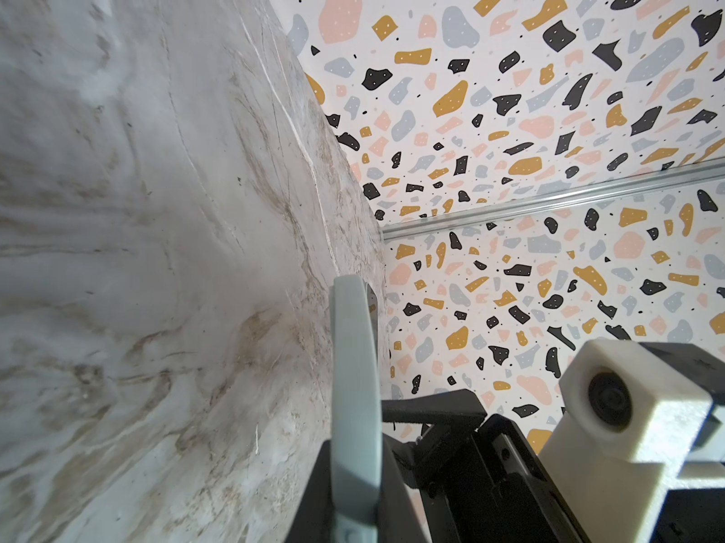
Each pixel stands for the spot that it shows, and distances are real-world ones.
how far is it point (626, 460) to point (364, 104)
Somewhere around 50.6 cm.
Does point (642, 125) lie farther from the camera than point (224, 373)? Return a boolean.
True
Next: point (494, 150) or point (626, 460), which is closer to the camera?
Point (626, 460) is closest.
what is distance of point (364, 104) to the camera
That's 49.7 cm.
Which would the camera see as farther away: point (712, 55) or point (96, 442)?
The more distant is point (712, 55).
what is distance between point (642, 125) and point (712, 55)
11.5 cm
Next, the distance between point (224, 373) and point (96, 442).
Roughly 7.7 cm.
